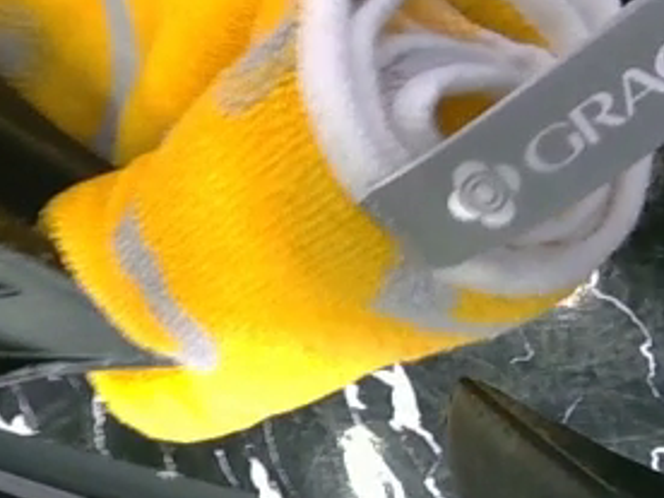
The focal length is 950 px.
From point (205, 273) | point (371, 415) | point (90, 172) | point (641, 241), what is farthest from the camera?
point (371, 415)

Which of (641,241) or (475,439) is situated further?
(641,241)

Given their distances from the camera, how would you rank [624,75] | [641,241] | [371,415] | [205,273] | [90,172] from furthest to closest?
[371,415], [90,172], [641,241], [205,273], [624,75]

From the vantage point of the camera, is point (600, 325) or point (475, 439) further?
point (600, 325)

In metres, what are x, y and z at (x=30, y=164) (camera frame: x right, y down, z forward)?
(-0.061, -0.017, 0.186)

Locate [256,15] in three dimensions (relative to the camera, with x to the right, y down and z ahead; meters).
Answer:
(-0.013, -0.038, 0.157)

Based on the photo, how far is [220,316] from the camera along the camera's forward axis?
0.14 metres

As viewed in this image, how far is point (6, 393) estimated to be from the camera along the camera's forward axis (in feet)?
0.96

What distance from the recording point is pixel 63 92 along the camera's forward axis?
0.666 ft

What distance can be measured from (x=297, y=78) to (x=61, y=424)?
19.9 cm

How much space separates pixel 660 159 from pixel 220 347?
0.07 meters

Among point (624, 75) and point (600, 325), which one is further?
point (600, 325)

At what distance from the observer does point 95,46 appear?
19.4cm

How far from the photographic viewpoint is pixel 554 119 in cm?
10.1

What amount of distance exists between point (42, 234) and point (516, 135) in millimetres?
103

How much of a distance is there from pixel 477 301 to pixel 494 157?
0.88 inches

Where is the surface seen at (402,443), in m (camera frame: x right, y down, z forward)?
(0.015, 0.043, 0.209)

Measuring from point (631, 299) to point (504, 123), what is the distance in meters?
0.08

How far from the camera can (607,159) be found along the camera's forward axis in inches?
3.99

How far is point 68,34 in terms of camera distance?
19.6 cm

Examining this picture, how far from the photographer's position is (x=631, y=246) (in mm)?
163

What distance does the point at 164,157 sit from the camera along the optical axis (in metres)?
0.14

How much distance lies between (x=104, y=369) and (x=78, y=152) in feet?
0.15
